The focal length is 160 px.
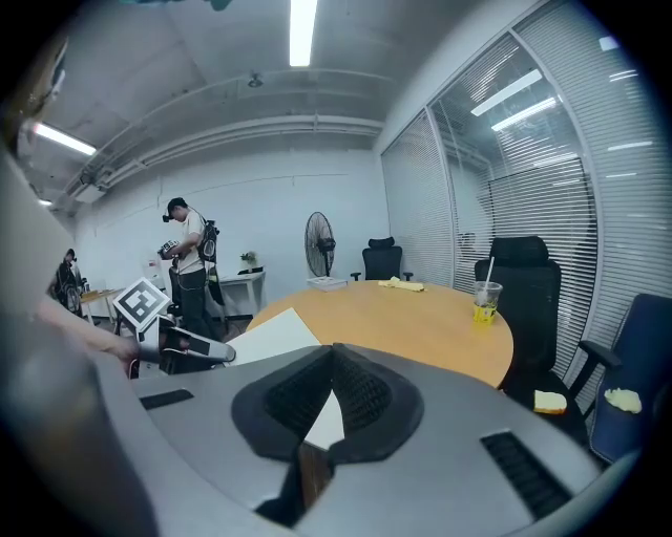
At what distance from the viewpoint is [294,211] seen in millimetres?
2171

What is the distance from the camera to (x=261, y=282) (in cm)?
218.4

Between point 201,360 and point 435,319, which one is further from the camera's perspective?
point 435,319

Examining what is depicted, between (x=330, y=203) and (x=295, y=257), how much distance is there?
93.2cm

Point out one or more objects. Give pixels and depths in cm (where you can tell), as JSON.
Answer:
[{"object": "person", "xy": [189, 266], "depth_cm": 112.2}, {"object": "notebook", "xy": [276, 337]}]

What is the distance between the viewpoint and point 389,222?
87.85 inches

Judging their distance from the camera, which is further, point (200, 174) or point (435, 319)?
point (200, 174)

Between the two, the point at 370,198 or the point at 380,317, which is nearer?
the point at 380,317

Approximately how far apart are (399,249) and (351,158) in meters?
1.625

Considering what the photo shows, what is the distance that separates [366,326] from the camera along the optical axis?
48.8 cm

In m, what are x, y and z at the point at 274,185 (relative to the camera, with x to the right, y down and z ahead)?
(-0.888, -1.176, 2.091)

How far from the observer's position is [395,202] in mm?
1948

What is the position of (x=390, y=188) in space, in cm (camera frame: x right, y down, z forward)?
(76.2, -107.2, 200.9)

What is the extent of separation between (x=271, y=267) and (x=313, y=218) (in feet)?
3.082

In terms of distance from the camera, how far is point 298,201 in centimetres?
216.9

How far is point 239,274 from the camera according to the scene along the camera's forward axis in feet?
6.598

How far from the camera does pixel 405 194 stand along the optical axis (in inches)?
66.97

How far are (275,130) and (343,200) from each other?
4.523ft
